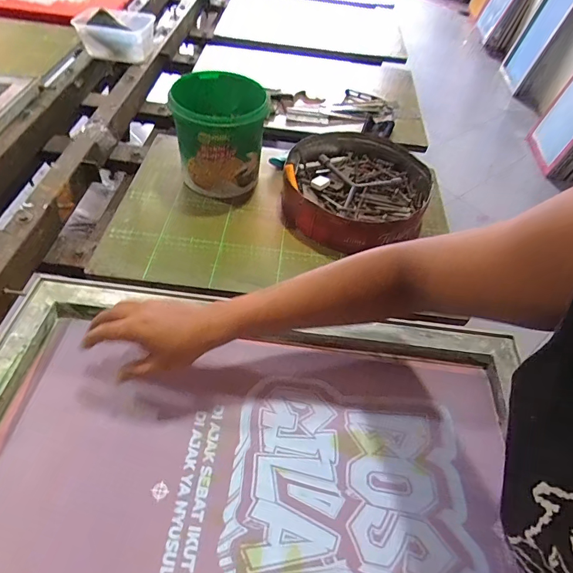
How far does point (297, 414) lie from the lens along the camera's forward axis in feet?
1.666

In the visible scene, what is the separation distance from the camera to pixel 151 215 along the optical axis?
712mm

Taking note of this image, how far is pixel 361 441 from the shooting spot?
0.493m

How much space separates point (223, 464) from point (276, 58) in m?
1.155

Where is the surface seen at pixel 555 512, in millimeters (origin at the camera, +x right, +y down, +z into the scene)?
(184, 155, 281)

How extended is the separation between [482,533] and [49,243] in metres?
0.711

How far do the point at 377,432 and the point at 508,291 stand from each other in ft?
0.801

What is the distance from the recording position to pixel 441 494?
46.2 cm

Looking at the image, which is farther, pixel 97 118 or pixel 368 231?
pixel 97 118

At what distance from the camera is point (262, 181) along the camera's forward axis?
2.608ft

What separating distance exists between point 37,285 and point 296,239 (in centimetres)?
39.6

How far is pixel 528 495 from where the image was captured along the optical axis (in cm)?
30.8

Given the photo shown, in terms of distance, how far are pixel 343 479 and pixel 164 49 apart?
111.2cm

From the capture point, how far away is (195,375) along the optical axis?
527 mm

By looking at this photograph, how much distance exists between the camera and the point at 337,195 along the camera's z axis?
0.740 metres

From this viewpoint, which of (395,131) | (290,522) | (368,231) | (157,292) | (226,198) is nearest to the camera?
(290,522)

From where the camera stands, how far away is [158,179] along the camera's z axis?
0.774 meters

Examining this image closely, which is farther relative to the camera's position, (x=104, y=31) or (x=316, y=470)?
(x=104, y=31)

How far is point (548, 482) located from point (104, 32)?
45.97 inches

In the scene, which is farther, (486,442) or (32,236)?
(32,236)

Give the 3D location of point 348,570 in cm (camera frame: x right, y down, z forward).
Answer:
(6.2, 28.4, 41.0)

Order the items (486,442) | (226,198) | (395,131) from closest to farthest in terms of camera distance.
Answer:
(486,442) → (226,198) → (395,131)

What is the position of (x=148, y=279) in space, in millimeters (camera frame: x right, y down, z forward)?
(-212, -11, 628)
